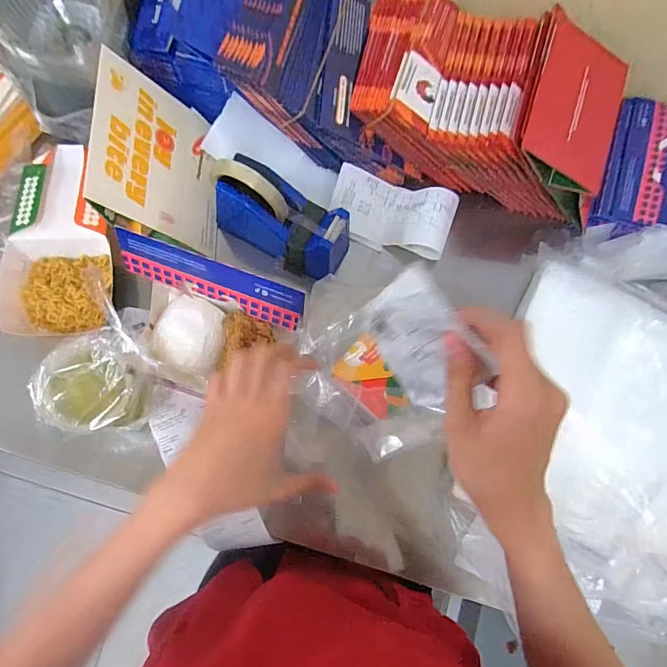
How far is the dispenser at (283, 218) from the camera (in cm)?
49.6
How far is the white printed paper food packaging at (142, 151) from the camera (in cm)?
49.2
